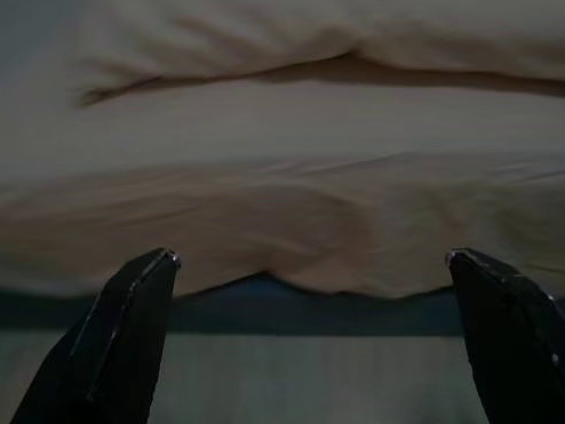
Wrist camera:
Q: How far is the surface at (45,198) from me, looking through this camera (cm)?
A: It's about 46.8 centimetres away.
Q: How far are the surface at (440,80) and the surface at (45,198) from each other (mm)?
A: That's roughly 405 millimetres.
